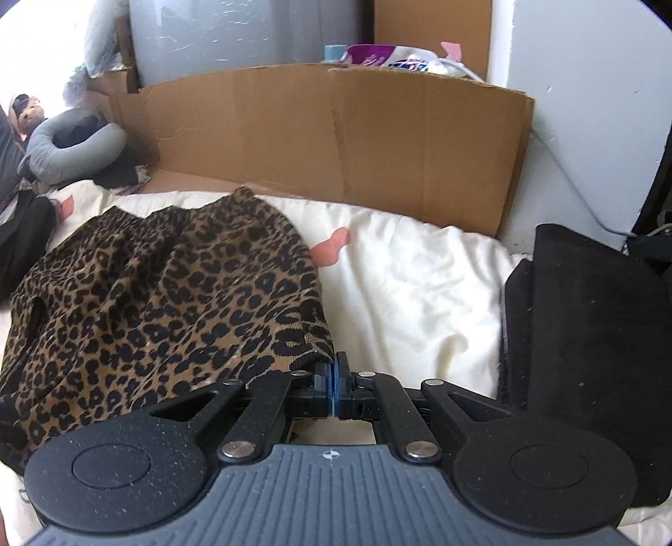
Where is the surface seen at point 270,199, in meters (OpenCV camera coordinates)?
(-0.102, -0.138, 0.479)

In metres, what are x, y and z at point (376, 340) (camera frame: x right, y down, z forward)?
(0.039, 0.051, 0.284)

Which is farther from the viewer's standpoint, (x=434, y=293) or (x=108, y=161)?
(x=108, y=161)

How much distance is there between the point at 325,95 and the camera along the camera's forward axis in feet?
1.214

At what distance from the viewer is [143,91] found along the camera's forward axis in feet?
1.680

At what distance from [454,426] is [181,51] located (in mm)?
714

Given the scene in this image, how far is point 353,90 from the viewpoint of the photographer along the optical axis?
326mm

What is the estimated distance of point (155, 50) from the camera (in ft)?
1.491

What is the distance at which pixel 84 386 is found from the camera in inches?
8.96

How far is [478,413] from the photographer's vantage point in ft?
0.243

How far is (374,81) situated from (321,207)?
19.9 centimetres

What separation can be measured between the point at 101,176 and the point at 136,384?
1.849 feet

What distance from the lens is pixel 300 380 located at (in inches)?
3.96

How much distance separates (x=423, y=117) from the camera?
31.4 centimetres

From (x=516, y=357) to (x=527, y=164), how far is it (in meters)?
0.235

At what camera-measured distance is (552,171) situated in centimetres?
30.0

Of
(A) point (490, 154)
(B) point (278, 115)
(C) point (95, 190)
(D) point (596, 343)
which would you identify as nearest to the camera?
(D) point (596, 343)

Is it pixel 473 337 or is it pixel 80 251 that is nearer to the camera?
pixel 473 337

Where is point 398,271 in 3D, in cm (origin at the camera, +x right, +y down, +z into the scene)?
(7.2, -1.6, 34.6)

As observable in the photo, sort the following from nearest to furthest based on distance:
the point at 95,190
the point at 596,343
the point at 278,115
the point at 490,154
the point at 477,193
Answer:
the point at 596,343 → the point at 490,154 → the point at 477,193 → the point at 278,115 → the point at 95,190

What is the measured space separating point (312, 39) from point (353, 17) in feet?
0.597

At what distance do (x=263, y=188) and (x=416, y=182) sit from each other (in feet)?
0.932
